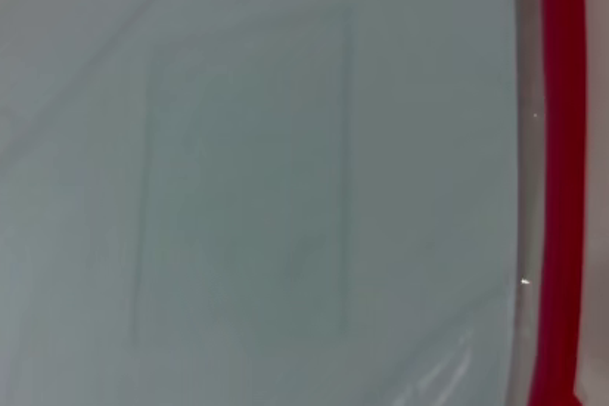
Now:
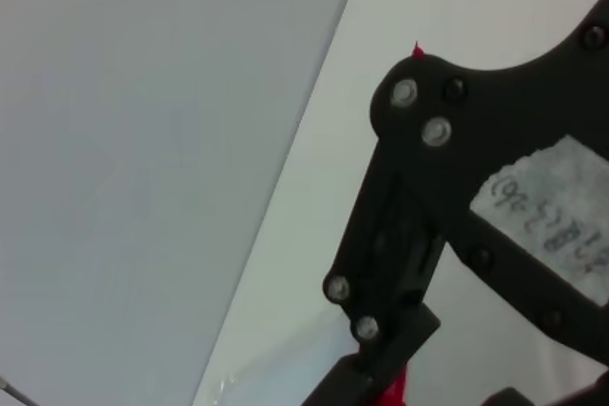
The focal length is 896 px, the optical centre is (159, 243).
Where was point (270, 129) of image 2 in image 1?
out of view
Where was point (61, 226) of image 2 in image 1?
out of view
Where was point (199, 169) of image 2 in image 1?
out of view
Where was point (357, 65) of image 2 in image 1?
out of view
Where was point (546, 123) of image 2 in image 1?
out of view
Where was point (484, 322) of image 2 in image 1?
out of view
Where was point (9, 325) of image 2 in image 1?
out of view
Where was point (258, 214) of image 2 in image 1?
out of view
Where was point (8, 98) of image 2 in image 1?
out of view
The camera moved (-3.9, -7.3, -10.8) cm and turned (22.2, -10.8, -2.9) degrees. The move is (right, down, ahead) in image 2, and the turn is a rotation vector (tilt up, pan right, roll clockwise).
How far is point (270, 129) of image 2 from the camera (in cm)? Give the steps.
Same point in image 1: out of view, so can't triangulate
Depth by eye: about 56.0 cm
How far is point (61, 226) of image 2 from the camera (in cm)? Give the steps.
Same point in image 1: out of view, so can't triangulate
Depth by eye: about 43.5 cm
